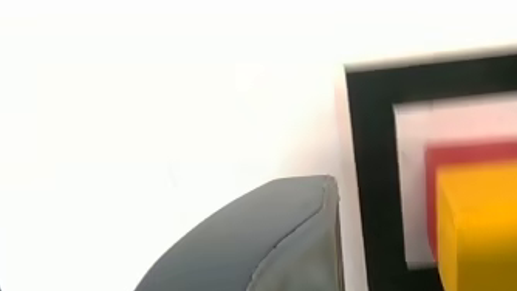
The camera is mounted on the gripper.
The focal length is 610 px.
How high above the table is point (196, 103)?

~0.0 inches

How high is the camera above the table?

~9.6 inches

